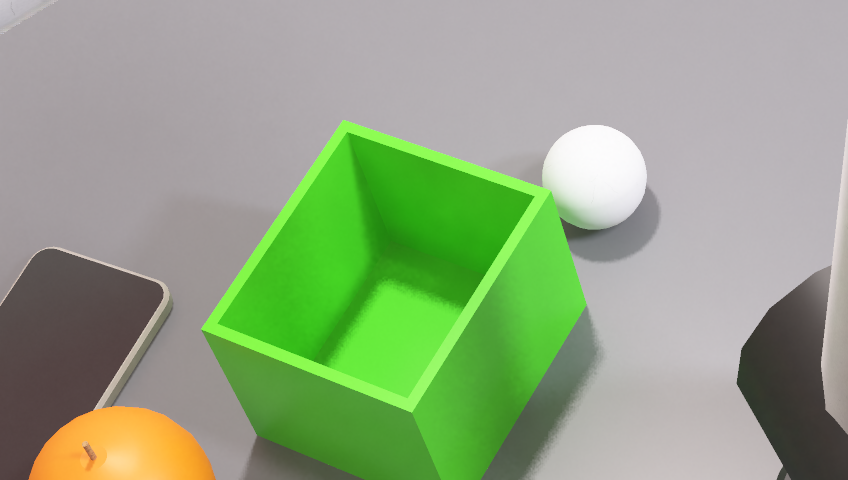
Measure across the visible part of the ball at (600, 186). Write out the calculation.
True size ≈ 4.2 cm
Endpoints: (569, 131), (621, 221)
Size in pixels = √((621 − 569)² + (221 − 131)²) = 104 px
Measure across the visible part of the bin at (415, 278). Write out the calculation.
True size ≈ 13.7 cm
Endpoints: (309, 456), (483, 168)
Size in pixels = √((483 − 309)² + (456 − 168)²) = 336 px
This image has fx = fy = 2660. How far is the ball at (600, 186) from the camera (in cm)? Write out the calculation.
Distance = focal length × true size ÷ size in pixels = 2660 × 4.2 ÷ 104 = 107.4 cm
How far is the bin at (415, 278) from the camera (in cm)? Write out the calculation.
Distance = focal length × true size ÷ size in pixels = 2660 × 13.7 ÷ 336 = 108.5 cm
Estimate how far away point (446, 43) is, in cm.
117.5
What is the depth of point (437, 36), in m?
1.178
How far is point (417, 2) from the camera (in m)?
1.192
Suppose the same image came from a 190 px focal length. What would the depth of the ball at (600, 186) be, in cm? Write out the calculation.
Distance = focal length × true size ÷ size in pixels = 190 × 4.2 ÷ 104 = 7.7 cm
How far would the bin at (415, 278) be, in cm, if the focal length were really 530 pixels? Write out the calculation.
Distance = focal length × true size ÷ size in pixels = 530 × 13.7 ÷ 336 = 21.6 cm
